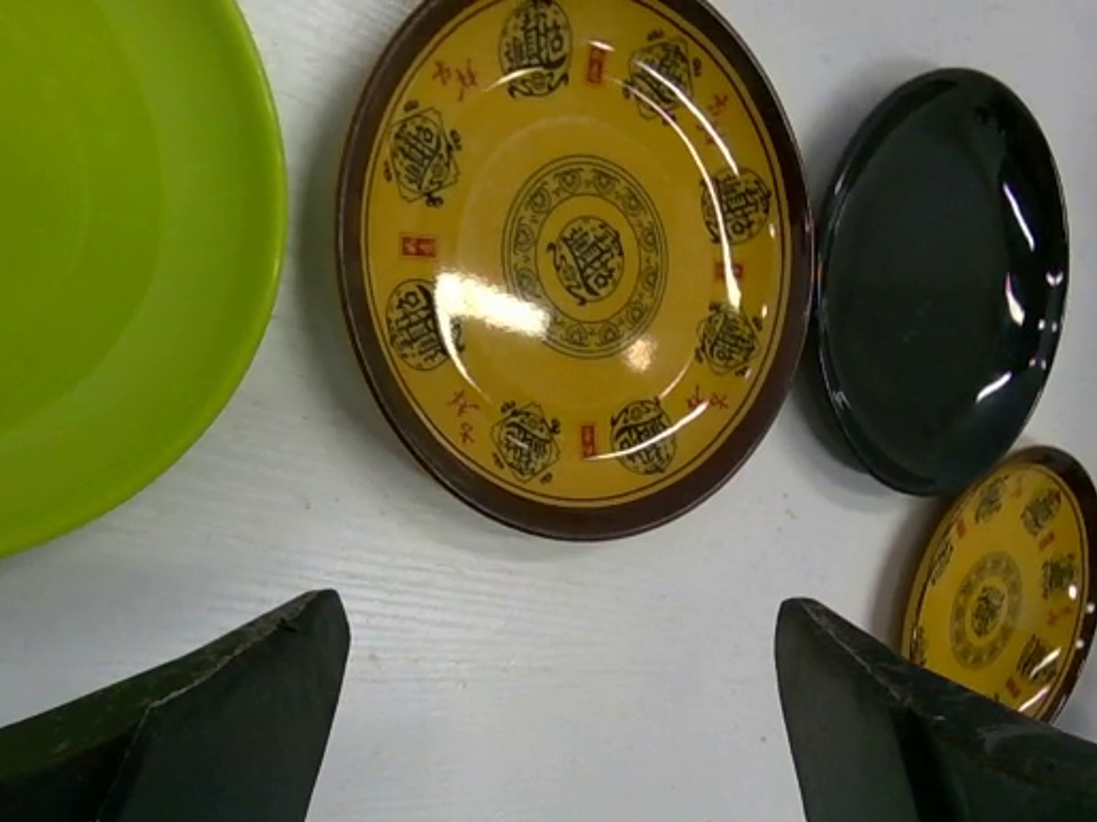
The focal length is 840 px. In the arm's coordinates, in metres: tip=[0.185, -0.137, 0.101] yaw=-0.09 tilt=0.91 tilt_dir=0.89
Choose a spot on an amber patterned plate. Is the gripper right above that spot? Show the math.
Amber patterned plate: pixel (576, 218)
Where the gripper would land: (375, 535)
Offset right in the picture ~ 0.058 m
Offset up in the picture ~ 0.085 m
Picture right, in the arm's axes = (cos(yaw), sin(yaw)) = (cos(-0.09), sin(-0.09)) = (0.996, -0.090)
Picture up, in the arm's axes = (-sin(yaw), cos(yaw)) = (0.090, 0.996)
Move = offset right * picture right + offset up * picture up = 0.058 * (0.996, -0.090) + 0.085 * (0.090, 0.996) = (0.065, 0.079) m
Goal = tip + move = (0.185, -0.137) + (0.065, 0.079) = (0.250, -0.058) m
Distance to move = sqrt(0.065**2 + 0.079**2) = 0.102 m
Lined up (within 0.02 m)? 0.102 >= 0.02, so no
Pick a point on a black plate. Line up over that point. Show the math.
Black plate: pixel (940, 299)
Where the gripper would land: (375, 535)
Offset right in the picture ~ 0.222 m
Offset up in the picture ~ 0.070 m
Picture right, in the arm's axes = (cos(yaw), sin(yaw)) = (cos(-0.09), sin(-0.09)) = (0.996, -0.090)
Picture up, in the arm's axes = (-sin(yaw), cos(yaw)) = (0.090, 0.996)
Move = offset right * picture right + offset up * picture up = 0.222 * (0.996, -0.090) + 0.070 * (0.090, 0.996) = (0.227, 0.050) m
Goal = tip + move = (0.185, -0.137) + (0.227, 0.050) = (0.412, -0.087) m
Distance to move = sqrt(0.227**2 + 0.050**2) = 0.232 m
Lined up before the move (within 0.02 m)? 0.232 >= 0.02, so no
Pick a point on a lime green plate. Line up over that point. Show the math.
Lime green plate: pixel (103, 169)
Where the gripper would land: (375, 535)
Offset right in the picture ~ -0.057 m
Offset up in the picture ~ 0.082 m
Picture right, in the arm's axes = (cos(yaw), sin(yaw)) = (cos(-0.09), sin(-0.09)) = (0.996, -0.090)
Picture up, in the arm's axes = (-sin(yaw), cos(yaw)) = (0.090, 0.996)
Move = offset right * picture right + offset up * picture up = -0.057 * (0.996, -0.090) + 0.082 * (0.090, 0.996) = (-0.049, 0.087) m
Goal = tip + move = (0.185, -0.137) + (-0.049, 0.087) = (0.136, -0.050) m
Distance to move = sqrt((-0.049)**2 + 0.087**2) = 0.100 m
Lined up before the move (within 0.02 m)? 0.100 >= 0.02, so no
